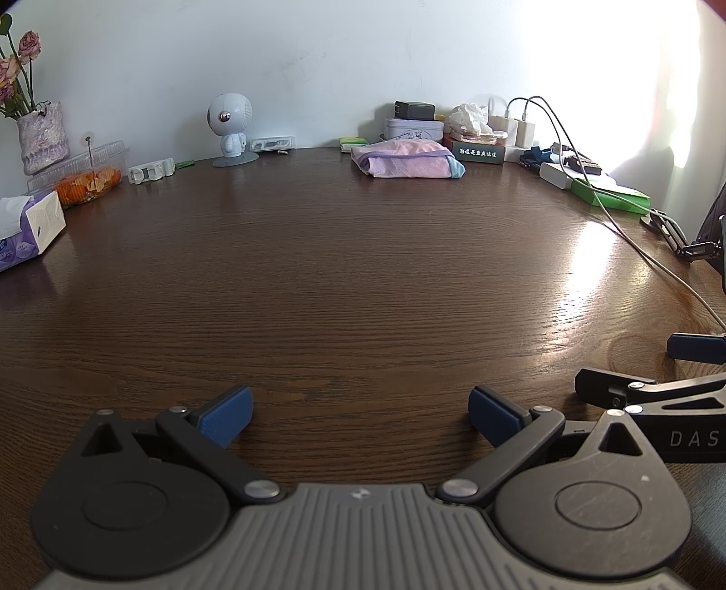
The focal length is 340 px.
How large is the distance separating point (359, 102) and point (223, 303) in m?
0.538

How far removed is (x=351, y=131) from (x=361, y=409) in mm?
602

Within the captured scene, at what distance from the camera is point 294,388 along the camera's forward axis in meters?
0.165

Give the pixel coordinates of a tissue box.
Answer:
(27,227)

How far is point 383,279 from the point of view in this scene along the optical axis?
0.241 m

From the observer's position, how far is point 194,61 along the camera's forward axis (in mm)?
481

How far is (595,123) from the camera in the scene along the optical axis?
58.0 cm

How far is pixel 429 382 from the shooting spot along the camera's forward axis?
0.553ft

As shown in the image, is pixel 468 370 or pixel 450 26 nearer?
pixel 468 370

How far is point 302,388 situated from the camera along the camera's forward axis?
0.165m

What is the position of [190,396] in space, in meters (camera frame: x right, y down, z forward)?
(-0.091, 0.047, 0.157)

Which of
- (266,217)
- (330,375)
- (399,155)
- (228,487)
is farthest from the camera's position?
(399,155)

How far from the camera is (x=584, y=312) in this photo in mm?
213

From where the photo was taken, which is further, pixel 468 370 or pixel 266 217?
pixel 266 217

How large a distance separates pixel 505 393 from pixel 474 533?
12.8 centimetres

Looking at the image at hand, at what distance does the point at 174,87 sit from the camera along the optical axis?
507mm

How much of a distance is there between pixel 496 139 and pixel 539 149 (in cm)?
8.7

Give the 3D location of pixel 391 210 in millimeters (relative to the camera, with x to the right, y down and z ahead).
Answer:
(30, -100, 345)

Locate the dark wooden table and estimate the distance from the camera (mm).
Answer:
(340, 282), 238 mm
